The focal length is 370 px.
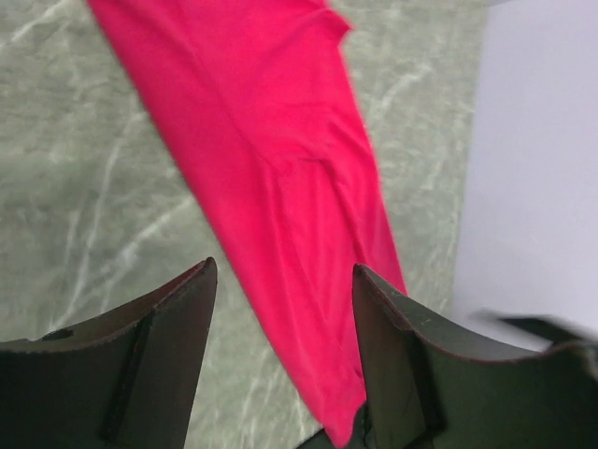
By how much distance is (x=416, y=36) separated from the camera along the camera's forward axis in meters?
0.529

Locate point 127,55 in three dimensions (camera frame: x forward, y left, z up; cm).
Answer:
(23.6, 11.1, 11.1)

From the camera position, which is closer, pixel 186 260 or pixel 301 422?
pixel 186 260

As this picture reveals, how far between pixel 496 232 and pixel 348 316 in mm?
467

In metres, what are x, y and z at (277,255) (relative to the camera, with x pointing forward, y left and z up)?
(0.356, 0.019, -0.028)

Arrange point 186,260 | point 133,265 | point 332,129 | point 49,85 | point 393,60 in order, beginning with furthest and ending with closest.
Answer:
1. point 393,60
2. point 332,129
3. point 186,260
4. point 133,265
5. point 49,85

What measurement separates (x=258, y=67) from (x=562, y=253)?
27.28 inches

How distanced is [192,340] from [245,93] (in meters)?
0.238

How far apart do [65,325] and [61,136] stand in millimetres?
119

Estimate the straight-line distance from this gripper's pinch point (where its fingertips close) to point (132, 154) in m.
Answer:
0.162

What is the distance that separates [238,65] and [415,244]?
1.448 ft

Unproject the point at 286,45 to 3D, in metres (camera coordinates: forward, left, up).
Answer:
(0.326, 0.010, 0.163)

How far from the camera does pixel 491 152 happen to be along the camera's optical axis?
0.763m

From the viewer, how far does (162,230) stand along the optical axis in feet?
0.898

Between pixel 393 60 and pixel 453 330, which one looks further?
pixel 393 60

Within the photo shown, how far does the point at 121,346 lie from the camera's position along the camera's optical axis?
0.236 feet

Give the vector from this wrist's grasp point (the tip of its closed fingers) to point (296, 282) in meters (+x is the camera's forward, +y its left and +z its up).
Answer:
(0.245, -0.005, -0.043)

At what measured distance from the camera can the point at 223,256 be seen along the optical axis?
0.321m

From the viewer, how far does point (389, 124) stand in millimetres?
503

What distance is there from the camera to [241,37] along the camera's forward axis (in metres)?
0.293

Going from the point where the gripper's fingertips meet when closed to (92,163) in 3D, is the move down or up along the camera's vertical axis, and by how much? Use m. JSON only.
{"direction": "up", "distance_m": 0.058}

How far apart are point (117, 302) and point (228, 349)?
0.120m

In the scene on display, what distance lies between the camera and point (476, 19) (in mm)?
704

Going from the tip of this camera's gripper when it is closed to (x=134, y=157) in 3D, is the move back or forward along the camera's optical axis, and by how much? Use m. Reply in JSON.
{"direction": "forward", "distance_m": 0.102}

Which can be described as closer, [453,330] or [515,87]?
[453,330]

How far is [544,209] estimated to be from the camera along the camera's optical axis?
711mm

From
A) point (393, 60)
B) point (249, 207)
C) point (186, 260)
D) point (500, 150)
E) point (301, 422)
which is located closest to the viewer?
point (186, 260)
